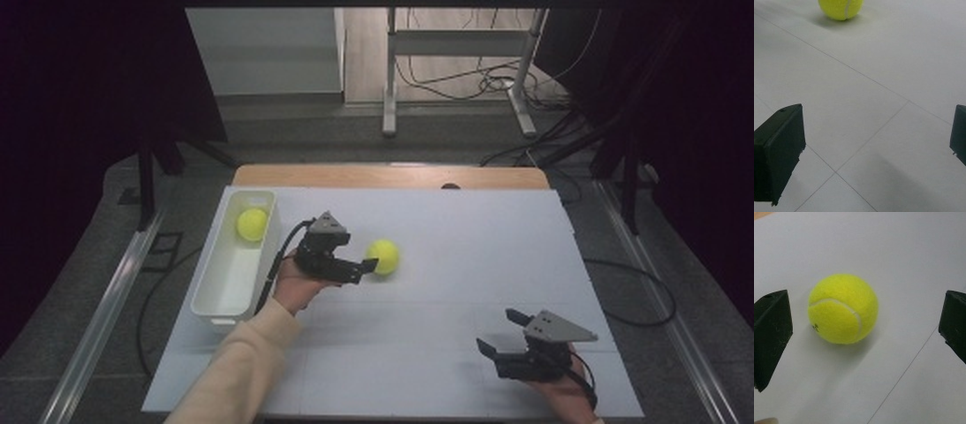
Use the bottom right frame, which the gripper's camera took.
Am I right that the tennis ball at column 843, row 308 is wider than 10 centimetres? no
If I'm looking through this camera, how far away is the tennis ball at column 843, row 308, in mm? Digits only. 154
